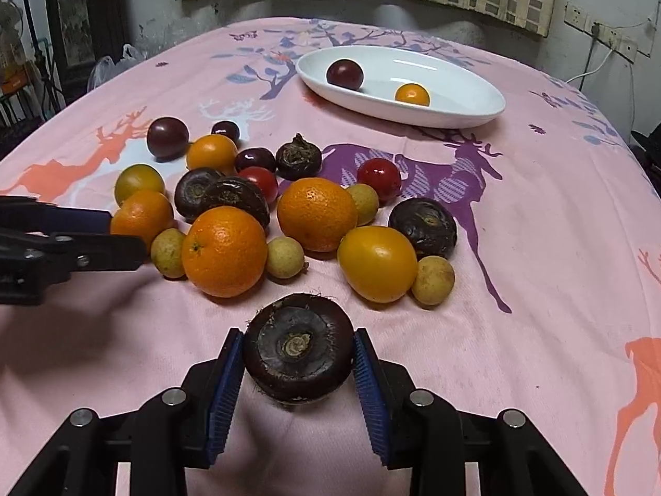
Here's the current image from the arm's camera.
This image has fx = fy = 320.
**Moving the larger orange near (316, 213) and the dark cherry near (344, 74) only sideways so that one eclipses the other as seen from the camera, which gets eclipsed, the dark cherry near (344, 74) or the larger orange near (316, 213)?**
The dark cherry.

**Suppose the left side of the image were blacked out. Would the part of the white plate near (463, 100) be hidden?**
No.

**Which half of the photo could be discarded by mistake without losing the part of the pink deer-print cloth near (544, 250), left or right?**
Left.

